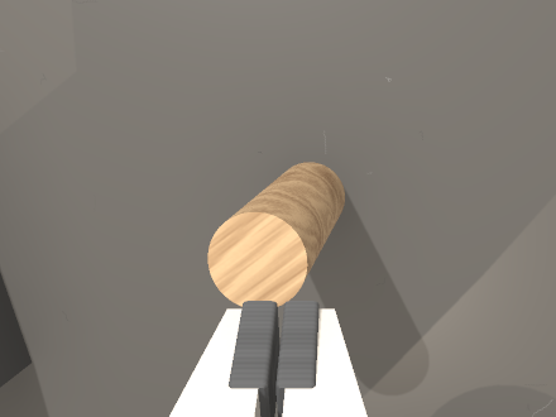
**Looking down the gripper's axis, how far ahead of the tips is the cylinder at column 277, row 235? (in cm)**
Around 4.7 cm

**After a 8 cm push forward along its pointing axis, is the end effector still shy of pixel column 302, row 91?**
Yes

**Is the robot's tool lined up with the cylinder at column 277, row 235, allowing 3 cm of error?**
Yes

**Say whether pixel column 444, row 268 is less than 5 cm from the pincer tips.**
No

